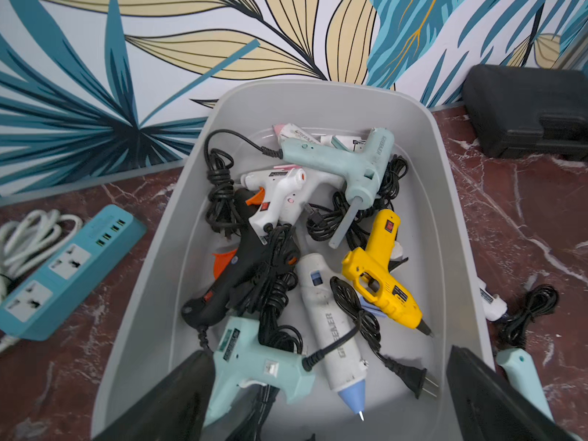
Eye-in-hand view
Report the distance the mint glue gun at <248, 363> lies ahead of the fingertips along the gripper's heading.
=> about 8.6 cm
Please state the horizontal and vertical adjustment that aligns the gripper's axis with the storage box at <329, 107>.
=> left by 0.1 cm, up by 5.7 cm
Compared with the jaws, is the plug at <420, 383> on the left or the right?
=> right
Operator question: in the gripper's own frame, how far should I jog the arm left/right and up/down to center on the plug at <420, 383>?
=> right by 9.7 cm, down by 17.9 cm
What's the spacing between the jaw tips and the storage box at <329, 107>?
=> about 39.3 cm
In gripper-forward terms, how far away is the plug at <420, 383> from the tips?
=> about 10.0 cm
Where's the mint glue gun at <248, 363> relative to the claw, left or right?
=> left
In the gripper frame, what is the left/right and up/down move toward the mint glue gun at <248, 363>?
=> left by 7.6 cm, down by 12.7 cm
